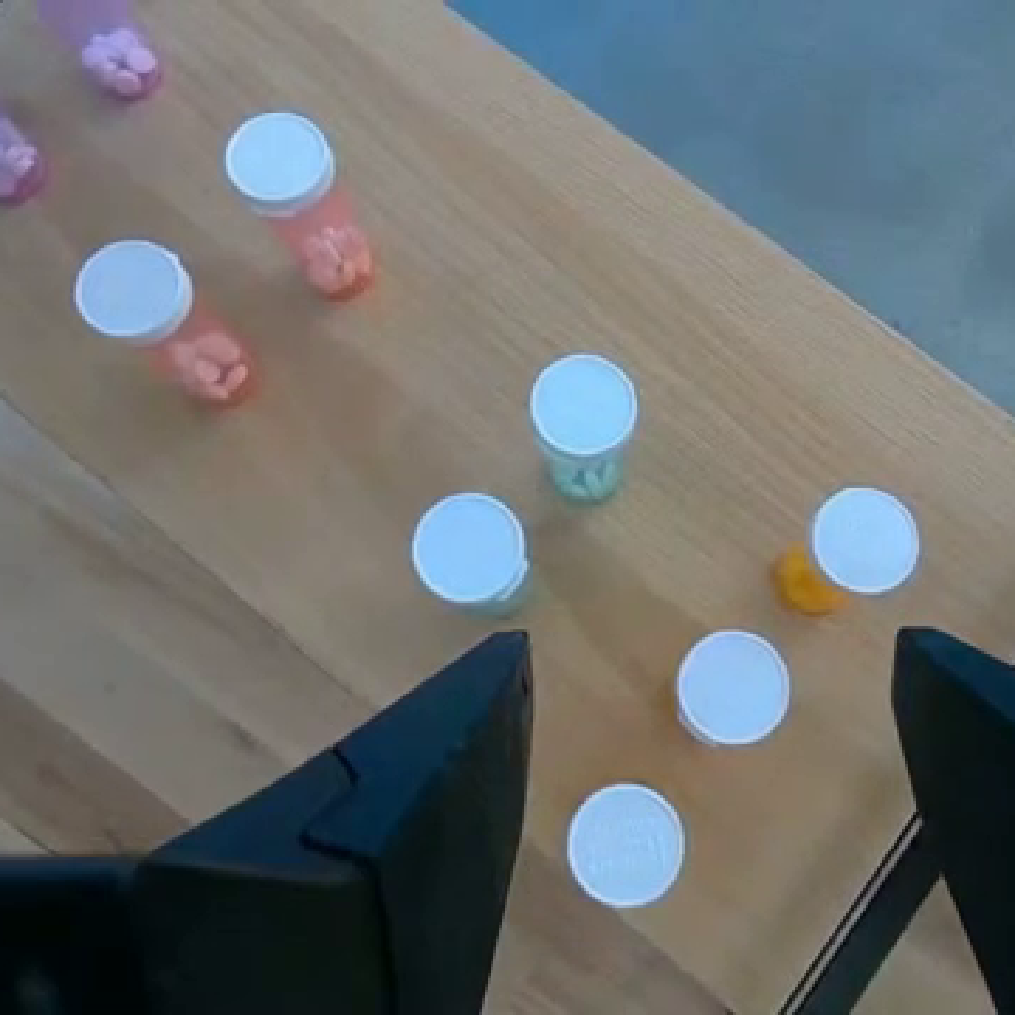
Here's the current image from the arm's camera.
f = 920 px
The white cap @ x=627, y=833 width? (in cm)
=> 2.6 centimeters
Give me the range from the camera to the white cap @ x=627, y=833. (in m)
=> 0.203 meters
